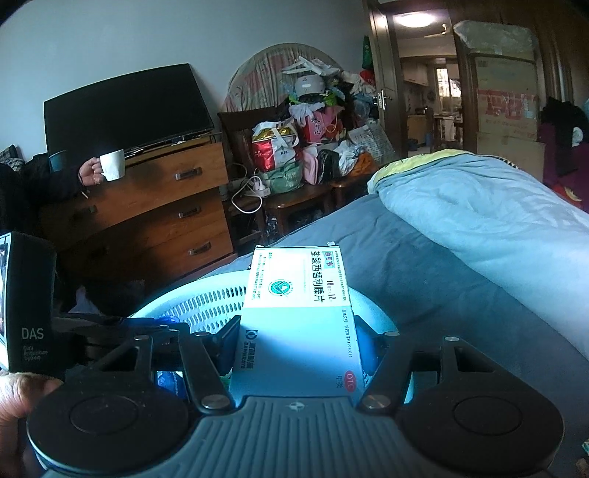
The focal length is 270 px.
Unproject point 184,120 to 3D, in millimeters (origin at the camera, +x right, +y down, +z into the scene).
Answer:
(-562, -679, 1188)

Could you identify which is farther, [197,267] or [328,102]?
[328,102]

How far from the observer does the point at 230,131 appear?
1.44 meters

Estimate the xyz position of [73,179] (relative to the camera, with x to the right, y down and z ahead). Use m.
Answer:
(-0.723, -0.244, 0.649)

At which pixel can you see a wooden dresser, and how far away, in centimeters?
[147,206], 92.5 centimeters

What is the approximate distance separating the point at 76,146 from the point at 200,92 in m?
0.72

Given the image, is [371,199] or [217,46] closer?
[371,199]

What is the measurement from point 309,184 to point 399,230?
964 millimetres

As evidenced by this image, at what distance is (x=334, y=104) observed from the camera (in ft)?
5.19

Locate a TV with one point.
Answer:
(122, 110)

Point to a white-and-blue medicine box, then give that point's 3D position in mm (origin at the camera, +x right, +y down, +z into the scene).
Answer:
[298,316], at (1, 28, 121)

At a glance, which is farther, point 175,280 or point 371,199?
point 175,280

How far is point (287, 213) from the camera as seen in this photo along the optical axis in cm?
141.5

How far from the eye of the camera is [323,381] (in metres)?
0.10

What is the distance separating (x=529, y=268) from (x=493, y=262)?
0.287ft

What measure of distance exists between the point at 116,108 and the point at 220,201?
762 mm

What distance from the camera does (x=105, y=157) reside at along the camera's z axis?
2.182ft

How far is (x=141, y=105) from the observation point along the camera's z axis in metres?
1.08

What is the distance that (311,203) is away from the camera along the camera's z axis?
4.907ft

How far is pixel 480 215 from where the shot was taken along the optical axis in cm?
52.9

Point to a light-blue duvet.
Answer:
[479, 210]
